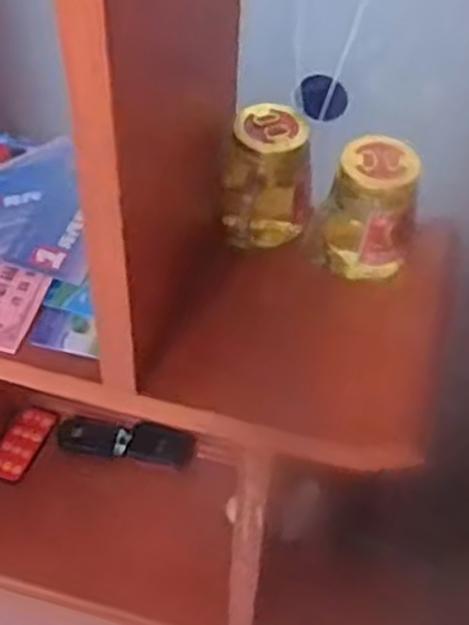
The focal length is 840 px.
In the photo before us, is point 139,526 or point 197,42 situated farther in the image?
point 139,526

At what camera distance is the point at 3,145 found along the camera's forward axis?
2.093 feet

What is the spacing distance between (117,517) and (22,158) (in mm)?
464

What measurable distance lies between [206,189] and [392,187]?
0.417ft

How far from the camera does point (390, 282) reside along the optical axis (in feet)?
1.84

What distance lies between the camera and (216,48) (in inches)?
20.35

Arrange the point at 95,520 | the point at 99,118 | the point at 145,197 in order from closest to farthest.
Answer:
the point at 99,118, the point at 145,197, the point at 95,520

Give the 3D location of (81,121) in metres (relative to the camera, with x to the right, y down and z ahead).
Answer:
(-0.063, -0.079, 0.350)

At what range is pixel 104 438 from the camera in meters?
0.89

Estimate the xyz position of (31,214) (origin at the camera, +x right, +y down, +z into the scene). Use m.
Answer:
(-0.141, -0.068, 0.587)

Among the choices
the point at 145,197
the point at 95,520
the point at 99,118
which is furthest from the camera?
the point at 95,520

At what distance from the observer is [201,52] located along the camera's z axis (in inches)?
20.14

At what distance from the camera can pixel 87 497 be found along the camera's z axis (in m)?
0.92

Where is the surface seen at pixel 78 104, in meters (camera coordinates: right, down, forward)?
(-0.064, -0.085, 0.345)

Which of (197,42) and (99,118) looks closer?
(99,118)

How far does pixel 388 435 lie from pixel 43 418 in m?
0.51

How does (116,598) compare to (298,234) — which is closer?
(298,234)

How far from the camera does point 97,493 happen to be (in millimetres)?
923

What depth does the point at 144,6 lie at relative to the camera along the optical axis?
47.3 cm

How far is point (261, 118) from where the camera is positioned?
21.18 inches

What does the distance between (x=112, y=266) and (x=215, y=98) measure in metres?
0.17

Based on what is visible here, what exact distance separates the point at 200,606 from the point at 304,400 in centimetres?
58.9

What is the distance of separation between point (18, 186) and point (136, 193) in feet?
0.38
